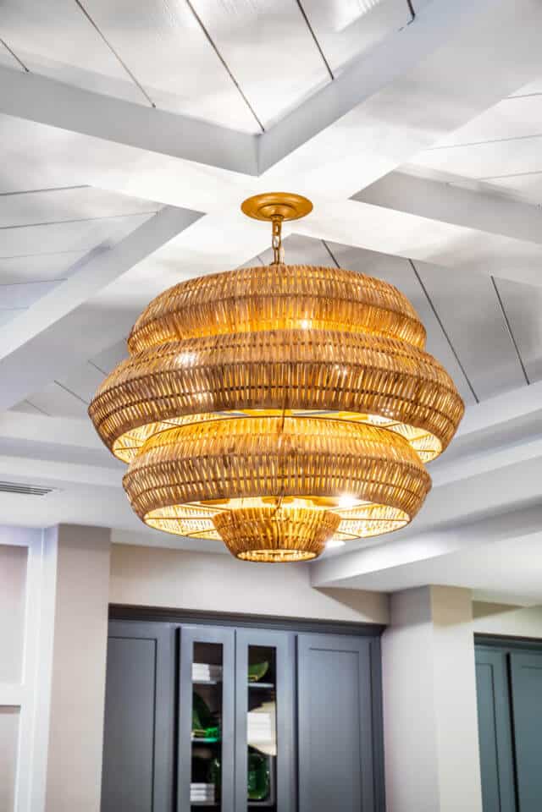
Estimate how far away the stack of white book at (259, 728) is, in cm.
517.2
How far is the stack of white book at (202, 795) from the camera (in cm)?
489.8
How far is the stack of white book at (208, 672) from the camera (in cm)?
507.8
